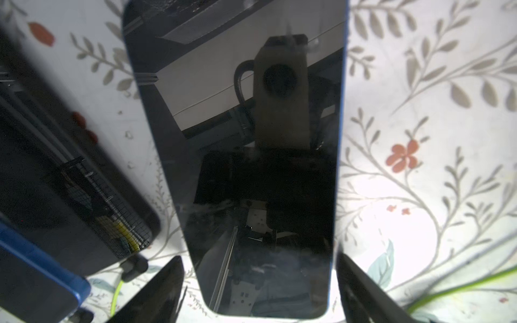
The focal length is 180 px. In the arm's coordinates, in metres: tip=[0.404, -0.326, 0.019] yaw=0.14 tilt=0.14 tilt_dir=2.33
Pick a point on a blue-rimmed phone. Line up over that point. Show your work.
Blue-rimmed phone: at (237, 140)
Where the gripper would land: (258, 259)
Error right in the image ~ -0.007 m
Error up in the image ~ 0.062 m
Image right, in the arm's axes = (cos(yaw), sin(yaw)) = (cos(0.14), sin(0.14)) = (0.990, 0.140)
Image up, in the arm's axes = (-sin(yaw), cos(yaw)) = (-0.140, 0.990)
Move = error right * image right + error up * image up = -0.007 * (0.990, 0.140) + 0.062 * (-0.140, 0.990) = (-0.016, 0.060) m
New position = tip + move = (0.404, -0.326) + (-0.016, 0.060) = (0.388, -0.266) m
Distance to move = sqrt((-0.016)**2 + 0.060**2) = 0.062 m
Lined up before the move (within 0.02 m)? 0.062 >= 0.02, so no
